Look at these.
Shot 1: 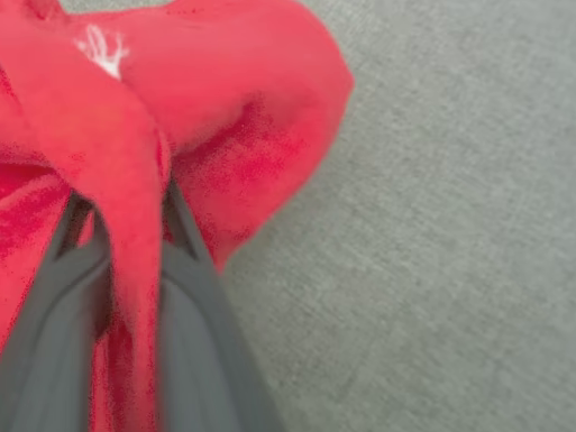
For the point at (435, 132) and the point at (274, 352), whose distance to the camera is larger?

The point at (435, 132).

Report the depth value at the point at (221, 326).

0.071 m.

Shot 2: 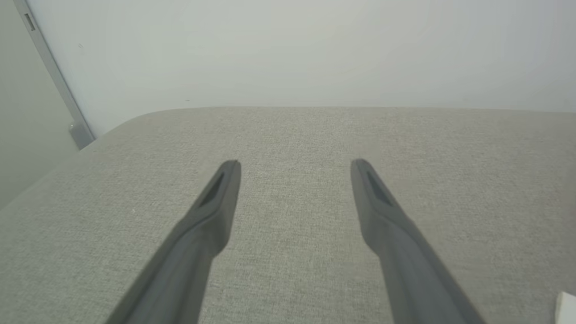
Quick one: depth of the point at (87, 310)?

0.202 m.

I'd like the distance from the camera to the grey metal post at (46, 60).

0.693 m.

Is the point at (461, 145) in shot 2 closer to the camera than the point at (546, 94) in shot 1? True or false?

False.

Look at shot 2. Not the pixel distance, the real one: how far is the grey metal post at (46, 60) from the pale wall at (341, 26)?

0.730 m.

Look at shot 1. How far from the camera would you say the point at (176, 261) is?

0.077 m.

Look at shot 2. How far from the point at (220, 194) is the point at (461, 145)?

0.306 m.

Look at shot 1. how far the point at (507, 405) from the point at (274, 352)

0.073 m.

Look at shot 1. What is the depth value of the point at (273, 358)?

0.187 m.

